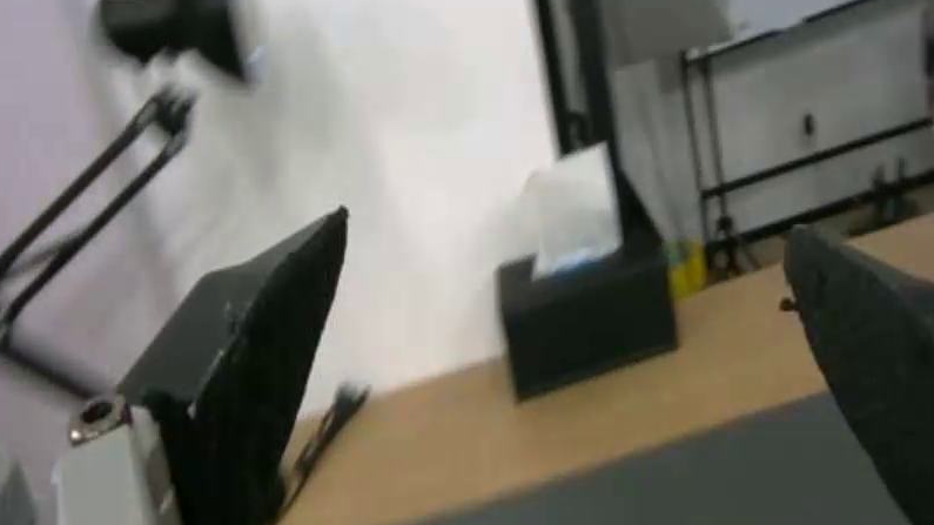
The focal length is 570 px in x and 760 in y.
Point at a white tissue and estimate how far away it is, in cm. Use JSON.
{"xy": [573, 200], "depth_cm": 67.7}
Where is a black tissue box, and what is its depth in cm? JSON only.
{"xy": [597, 317], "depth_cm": 65.8}
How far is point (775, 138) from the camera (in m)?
3.040
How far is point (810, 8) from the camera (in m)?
2.785
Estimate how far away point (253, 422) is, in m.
0.091
